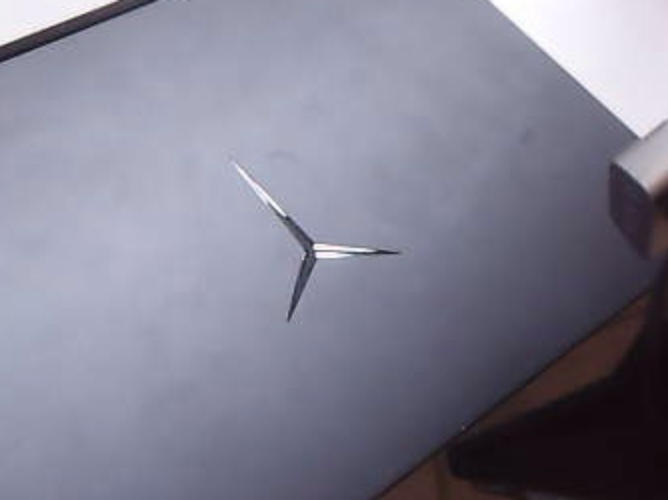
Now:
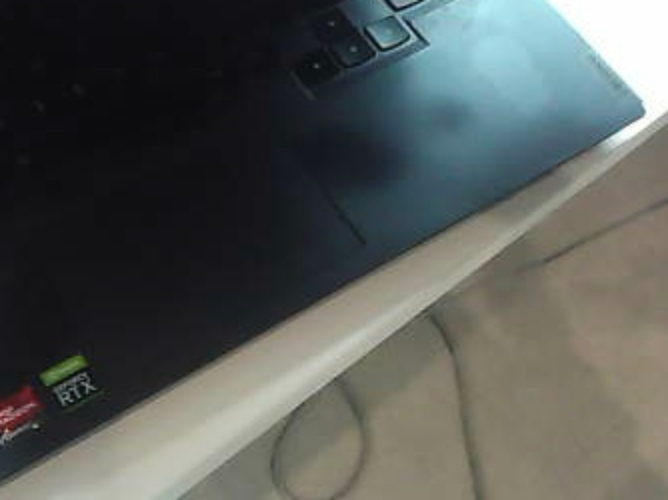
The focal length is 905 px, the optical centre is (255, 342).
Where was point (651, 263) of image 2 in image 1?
hidden
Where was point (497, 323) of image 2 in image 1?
hidden
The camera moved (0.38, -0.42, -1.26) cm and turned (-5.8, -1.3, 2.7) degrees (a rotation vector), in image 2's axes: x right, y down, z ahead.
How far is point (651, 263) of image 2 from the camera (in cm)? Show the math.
In image 1: hidden, so can't triangulate
Depth by eye: about 134.5 cm
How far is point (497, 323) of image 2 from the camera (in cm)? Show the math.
In image 1: hidden, so can't triangulate
Depth by eye: about 127.1 cm
